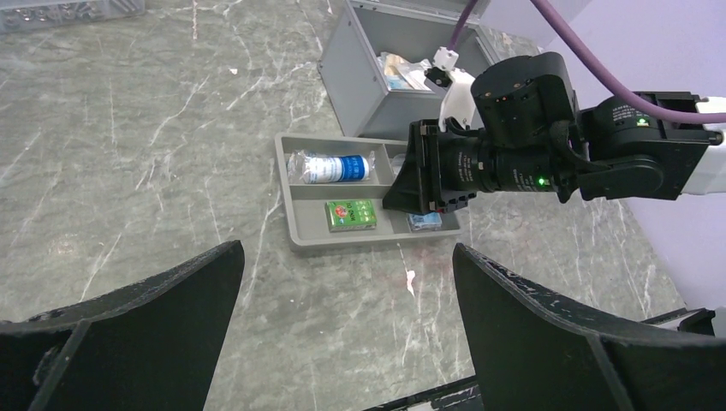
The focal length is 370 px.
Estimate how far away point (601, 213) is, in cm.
71.5
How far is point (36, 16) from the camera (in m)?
0.393
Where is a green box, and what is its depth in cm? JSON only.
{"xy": [351, 213], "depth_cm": 43.9}
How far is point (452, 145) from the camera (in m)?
0.374
